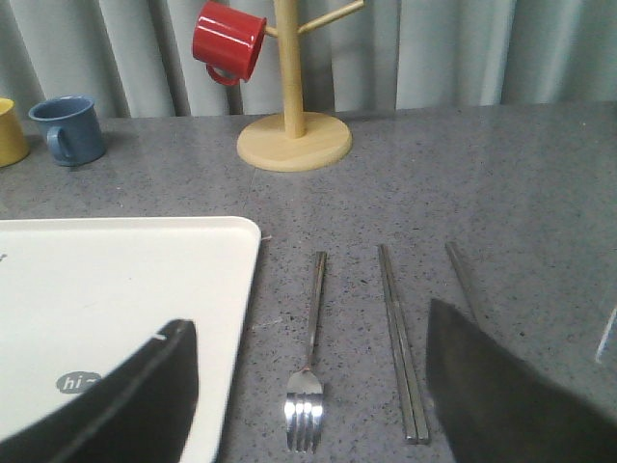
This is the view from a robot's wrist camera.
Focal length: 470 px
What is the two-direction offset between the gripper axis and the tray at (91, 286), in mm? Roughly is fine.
Left 192 mm; down 130 mm

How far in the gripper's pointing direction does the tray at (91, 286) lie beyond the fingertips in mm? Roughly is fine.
271 mm

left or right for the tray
Left

